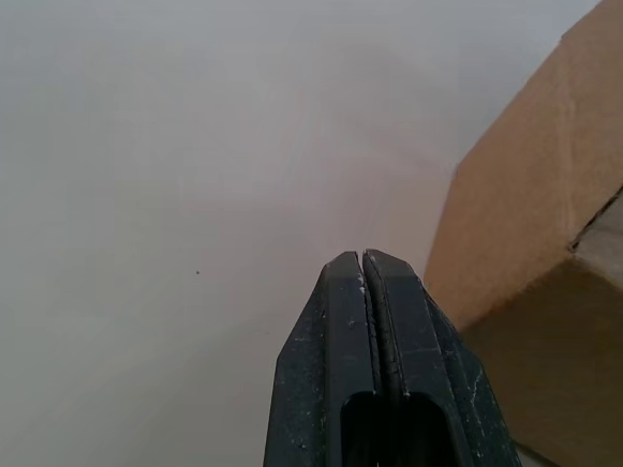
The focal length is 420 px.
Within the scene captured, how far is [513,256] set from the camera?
7.9 centimetres

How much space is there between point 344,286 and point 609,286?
0.042m

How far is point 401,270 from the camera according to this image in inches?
3.05

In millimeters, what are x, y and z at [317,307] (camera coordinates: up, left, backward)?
(-13, -1, -76)

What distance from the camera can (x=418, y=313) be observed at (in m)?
0.068

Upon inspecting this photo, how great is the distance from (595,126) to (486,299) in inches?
1.55

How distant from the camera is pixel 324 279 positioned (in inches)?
3.21

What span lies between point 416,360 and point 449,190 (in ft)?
0.355

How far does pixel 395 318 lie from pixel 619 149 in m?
0.047

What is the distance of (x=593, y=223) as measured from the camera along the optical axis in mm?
66

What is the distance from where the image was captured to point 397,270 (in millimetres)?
78

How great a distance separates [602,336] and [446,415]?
0.032 metres

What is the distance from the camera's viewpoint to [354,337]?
6.5cm

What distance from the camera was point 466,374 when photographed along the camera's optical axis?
0.062 metres

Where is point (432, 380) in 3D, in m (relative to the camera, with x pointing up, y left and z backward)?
(-0.020, -0.017, -0.058)

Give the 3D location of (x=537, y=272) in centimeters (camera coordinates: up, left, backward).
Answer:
(-0.7, -3.8, -7.0)

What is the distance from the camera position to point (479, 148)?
14.2 cm
